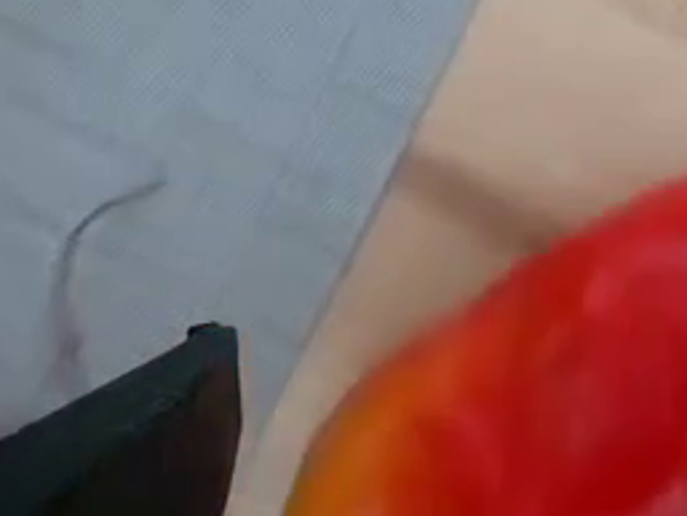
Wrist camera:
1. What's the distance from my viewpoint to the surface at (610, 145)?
about 17.4 centimeters
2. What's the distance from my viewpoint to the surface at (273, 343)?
about 18.6 centimeters
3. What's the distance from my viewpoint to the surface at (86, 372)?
about 19.0 centimeters
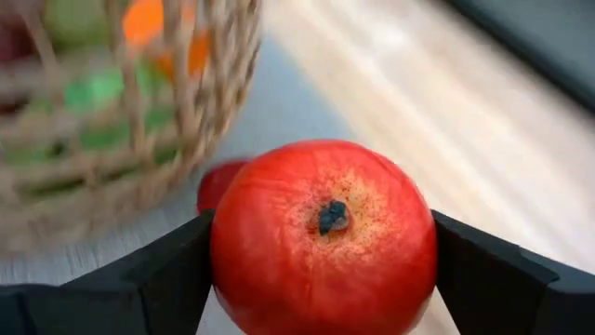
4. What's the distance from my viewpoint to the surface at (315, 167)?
about 8.9 centimeters
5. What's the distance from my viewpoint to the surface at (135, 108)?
about 12.4 centimeters
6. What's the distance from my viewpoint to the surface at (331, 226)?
about 7.9 centimeters
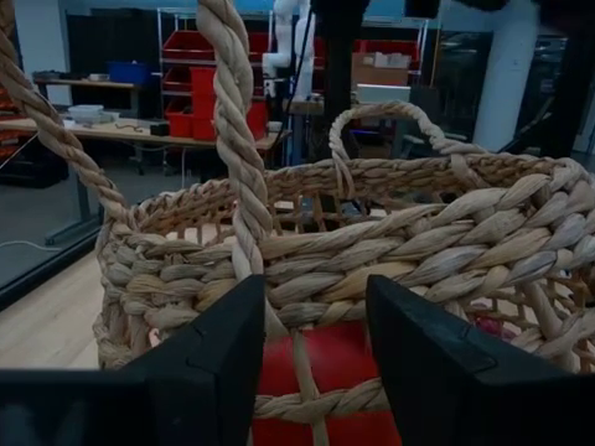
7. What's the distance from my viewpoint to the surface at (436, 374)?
about 6.9 centimeters
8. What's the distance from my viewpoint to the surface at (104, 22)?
about 422.1 centimeters
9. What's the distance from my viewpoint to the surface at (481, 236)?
about 12.9 centimeters
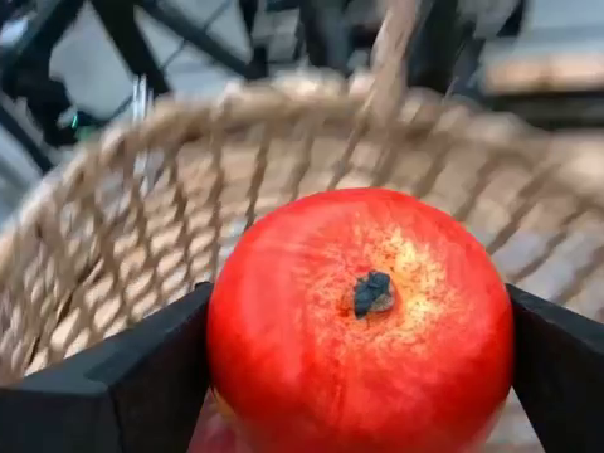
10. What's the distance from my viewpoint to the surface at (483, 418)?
about 8.0 centimeters
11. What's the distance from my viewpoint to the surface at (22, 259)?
about 14.8 centimeters
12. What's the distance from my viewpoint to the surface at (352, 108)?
about 18.2 centimeters
